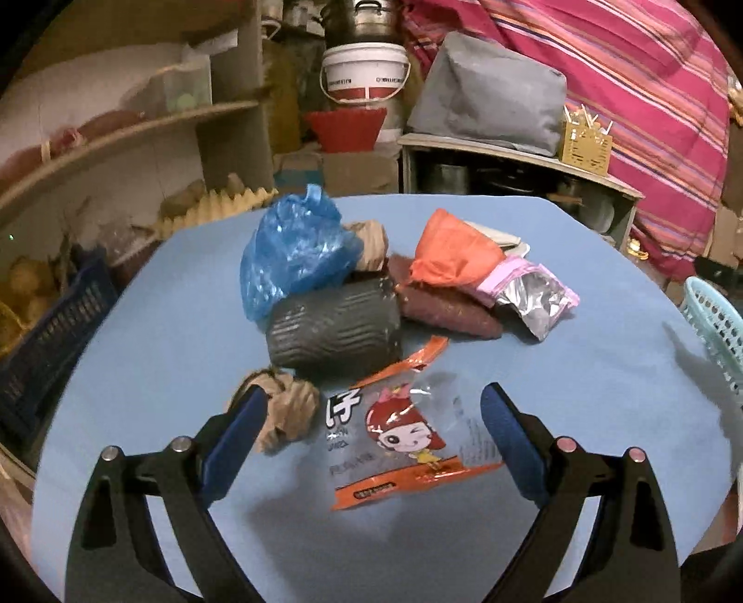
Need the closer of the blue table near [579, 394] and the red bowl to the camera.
The blue table.
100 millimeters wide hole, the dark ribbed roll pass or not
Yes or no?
Yes.
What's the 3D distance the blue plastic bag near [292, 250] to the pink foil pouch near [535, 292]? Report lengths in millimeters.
168 millimeters.
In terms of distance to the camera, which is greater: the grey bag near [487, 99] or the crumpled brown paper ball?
The grey bag.
